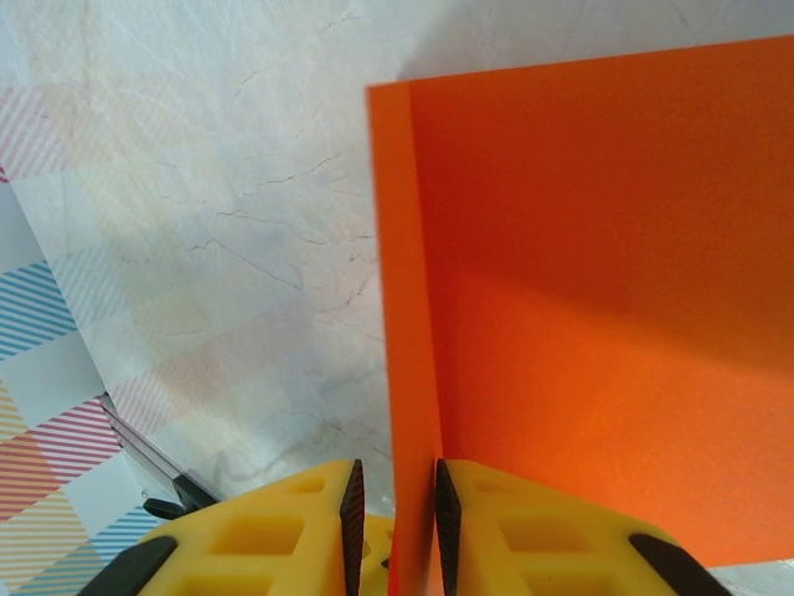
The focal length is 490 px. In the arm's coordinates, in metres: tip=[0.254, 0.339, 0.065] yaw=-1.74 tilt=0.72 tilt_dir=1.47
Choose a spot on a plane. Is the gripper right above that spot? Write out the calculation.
Plane: at (596, 311)
Where the gripper would land: (519, 369)
Gap right in the picture ~ 0.016 m
Gap up in the picture ~ 0.022 m
Picture right, in the arm's axes = (cos(yaw), sin(yaw)) = (cos(-1.74), sin(-1.74)) = (-0.168, -0.986)
Picture up, in the arm's axes = (-sin(yaw), cos(yaw)) = (0.986, -0.168)
Move = gap right * picture right + gap up * picture up = 0.016 * (-0.168, -0.986) + 0.022 * (0.986, -0.168) = (0.019, -0.019) m
Target = tip + move = (0.254, 0.339) + (0.019, -0.019) = (0.273, 0.320) m
Length of the move = sqrt(0.019**2 + (-0.019)**2) = 0.027 m
Lined up (within 0.02 m)? 0.027 >= 0.02, so no
